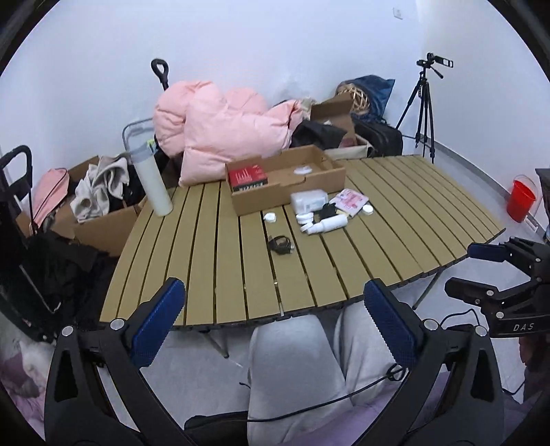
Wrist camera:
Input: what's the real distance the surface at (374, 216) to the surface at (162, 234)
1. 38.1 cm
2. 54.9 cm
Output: 2
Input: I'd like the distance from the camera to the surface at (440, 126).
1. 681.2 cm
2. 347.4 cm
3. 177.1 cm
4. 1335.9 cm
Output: 3
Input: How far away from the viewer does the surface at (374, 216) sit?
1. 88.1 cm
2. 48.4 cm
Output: 2
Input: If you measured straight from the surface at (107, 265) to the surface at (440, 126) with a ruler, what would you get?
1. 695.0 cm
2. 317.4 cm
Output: 2
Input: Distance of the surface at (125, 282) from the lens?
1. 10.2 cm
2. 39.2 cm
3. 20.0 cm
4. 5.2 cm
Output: 2
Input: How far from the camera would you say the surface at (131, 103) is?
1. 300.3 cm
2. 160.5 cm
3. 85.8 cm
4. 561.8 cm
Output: 3
